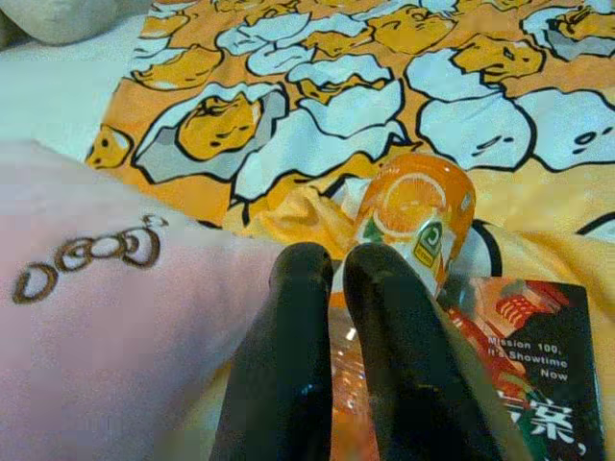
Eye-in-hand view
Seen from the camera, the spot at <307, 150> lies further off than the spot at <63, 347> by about 10 inches.
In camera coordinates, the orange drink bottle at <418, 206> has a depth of 7 inches.
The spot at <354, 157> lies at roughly 14 inches from the camera.
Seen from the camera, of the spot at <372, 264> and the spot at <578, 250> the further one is the spot at <578, 250>.
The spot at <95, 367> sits 5 inches from the camera.
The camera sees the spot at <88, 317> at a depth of 5 inches.
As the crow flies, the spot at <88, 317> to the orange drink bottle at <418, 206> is 5 inches.
